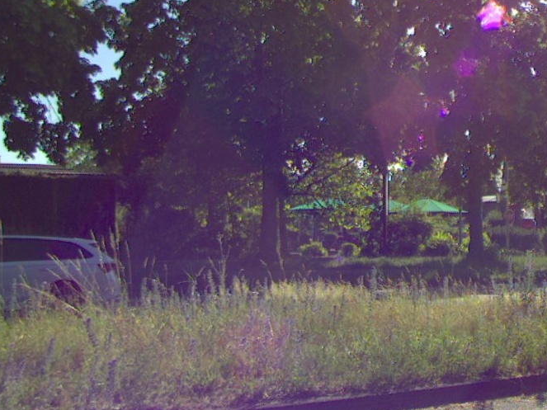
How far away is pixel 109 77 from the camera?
29.2m

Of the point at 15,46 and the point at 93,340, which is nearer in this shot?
the point at 93,340

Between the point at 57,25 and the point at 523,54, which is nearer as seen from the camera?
the point at 57,25

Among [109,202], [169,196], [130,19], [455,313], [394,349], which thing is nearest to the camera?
[394,349]

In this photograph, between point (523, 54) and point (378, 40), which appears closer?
point (378, 40)

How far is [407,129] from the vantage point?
31692 mm

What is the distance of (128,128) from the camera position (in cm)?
2796

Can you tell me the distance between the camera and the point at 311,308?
26.1 feet

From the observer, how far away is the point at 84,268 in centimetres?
1471

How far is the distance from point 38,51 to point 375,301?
14733mm

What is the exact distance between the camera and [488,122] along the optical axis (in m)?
28.9

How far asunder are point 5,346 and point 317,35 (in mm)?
24303

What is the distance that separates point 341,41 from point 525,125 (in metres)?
7.23

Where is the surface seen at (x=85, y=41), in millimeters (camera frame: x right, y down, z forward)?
(-5600, -4757, 25469)

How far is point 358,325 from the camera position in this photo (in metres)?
7.89

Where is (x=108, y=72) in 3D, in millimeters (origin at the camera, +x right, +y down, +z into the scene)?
(-5695, -4494, 29575)

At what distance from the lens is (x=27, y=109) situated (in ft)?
77.4

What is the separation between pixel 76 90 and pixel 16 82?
6.73 ft

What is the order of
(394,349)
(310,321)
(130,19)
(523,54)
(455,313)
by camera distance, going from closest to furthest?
(394,349)
(310,321)
(455,313)
(130,19)
(523,54)

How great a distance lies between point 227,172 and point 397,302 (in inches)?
967

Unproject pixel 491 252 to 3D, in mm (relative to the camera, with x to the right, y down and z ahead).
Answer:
(9045, 1919, 32838)

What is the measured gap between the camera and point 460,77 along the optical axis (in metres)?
29.6

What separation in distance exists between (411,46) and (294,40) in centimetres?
1173
